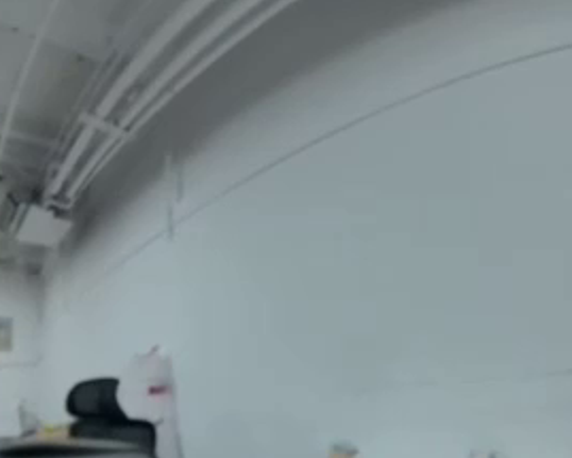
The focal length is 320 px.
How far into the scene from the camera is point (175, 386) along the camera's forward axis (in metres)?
1.736

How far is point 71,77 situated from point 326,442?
338.5cm

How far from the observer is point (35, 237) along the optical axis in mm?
3443

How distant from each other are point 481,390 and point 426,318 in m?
0.290

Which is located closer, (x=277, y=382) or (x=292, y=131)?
(x=277, y=382)

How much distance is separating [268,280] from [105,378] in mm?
827

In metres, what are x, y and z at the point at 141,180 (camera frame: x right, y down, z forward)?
(-1.212, -0.448, 2.708)

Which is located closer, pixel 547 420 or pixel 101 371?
pixel 547 420

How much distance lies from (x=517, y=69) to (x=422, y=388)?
117.6cm

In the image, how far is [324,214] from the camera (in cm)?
134.3

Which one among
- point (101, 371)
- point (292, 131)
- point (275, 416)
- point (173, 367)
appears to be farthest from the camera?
point (101, 371)

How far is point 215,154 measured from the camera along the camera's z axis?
2017 mm

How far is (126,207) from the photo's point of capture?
280.6cm

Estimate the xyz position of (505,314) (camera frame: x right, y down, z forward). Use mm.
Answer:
(648, 219, 803)

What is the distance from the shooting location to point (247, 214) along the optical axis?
5.438 ft

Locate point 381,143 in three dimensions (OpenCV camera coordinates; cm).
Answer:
(36.7, -34.4, 126.4)

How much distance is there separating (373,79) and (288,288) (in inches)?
38.56

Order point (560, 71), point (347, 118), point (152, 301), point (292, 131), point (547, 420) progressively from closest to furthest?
point (547, 420) < point (560, 71) < point (347, 118) < point (292, 131) < point (152, 301)

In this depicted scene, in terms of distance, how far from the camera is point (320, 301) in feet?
4.058

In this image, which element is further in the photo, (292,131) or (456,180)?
(292,131)

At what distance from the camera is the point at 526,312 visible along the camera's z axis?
76.6 cm

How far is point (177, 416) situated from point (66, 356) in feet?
8.984

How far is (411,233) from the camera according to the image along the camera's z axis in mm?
1075
